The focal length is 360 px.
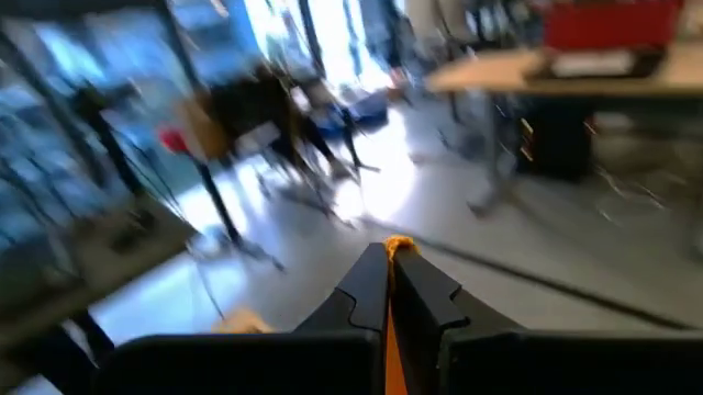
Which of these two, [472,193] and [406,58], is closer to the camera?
[472,193]

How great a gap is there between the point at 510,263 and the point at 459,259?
0.28 m

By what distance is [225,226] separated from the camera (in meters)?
2.77

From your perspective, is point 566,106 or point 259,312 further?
point 566,106

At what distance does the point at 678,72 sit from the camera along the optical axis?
1.51m

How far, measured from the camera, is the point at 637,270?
70.28 inches

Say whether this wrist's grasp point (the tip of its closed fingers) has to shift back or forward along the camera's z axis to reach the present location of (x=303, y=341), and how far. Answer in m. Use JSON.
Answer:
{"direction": "back", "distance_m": 0.074}

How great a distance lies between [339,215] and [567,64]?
178.6cm

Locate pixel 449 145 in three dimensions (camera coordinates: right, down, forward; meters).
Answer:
(0.892, -0.516, 3.457)

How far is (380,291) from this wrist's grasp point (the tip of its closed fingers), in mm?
37

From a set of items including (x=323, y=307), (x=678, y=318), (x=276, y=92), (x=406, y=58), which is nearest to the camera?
(x=323, y=307)

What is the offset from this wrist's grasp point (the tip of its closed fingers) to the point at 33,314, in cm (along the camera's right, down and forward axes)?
(-68.8, 22.4, 62.7)

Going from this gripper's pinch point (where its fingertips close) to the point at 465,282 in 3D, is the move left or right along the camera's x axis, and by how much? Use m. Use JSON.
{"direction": "right", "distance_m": 0.582}

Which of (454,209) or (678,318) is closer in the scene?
(678,318)

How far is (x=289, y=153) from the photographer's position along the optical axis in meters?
3.04

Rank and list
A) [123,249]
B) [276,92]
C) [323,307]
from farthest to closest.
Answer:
[276,92] > [123,249] > [323,307]

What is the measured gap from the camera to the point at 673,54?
1702 mm

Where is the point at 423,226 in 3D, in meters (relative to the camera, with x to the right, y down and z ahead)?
(0.455, 0.195, 2.474)

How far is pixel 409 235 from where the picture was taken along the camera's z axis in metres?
2.42

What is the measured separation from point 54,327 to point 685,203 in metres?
2.95

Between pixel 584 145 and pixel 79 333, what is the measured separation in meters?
2.81

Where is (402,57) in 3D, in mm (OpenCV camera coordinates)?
(571, -1803, 4542)

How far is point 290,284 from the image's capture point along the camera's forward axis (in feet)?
7.28

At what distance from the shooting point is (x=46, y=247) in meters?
0.91

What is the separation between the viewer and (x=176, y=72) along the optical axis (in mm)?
3219

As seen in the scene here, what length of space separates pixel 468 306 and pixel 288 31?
4.21 metres

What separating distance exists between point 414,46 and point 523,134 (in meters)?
2.26
